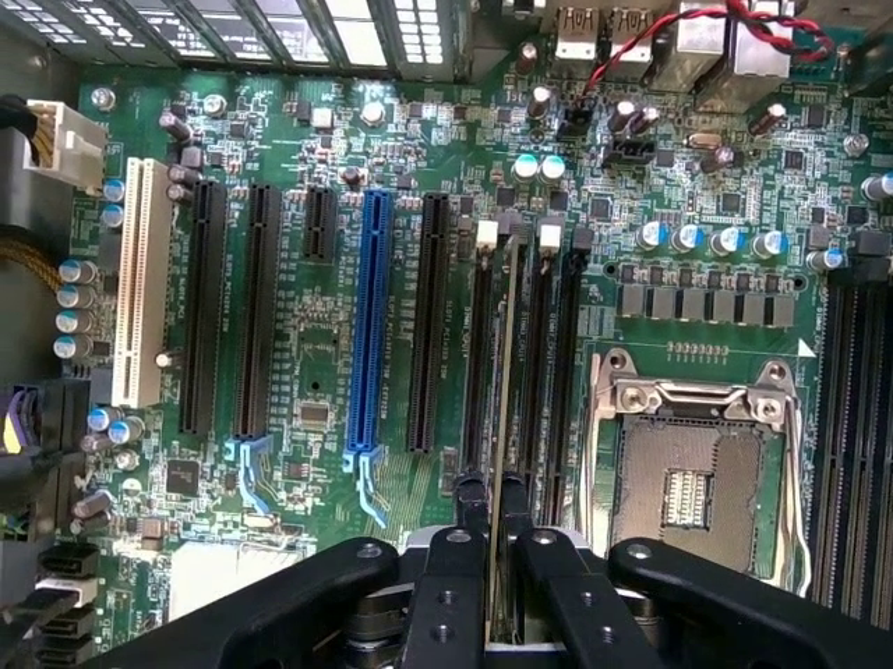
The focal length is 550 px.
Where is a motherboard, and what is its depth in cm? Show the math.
Position in the image: (309, 404)
Edges: (70, 358), (821, 343)
Apparent span = √((821 − 70)² + (358 − 343)²) = 751 px
Real span ≈ 27.1 cm
Depth = focal length × real span ÷ apparent span = 550 × 27.1 ÷ 751 = 19.8 cm
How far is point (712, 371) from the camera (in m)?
0.194
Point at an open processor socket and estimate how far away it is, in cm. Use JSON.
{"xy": [691, 481], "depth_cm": 19.3}
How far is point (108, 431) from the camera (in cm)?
19.6
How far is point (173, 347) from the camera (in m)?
0.200
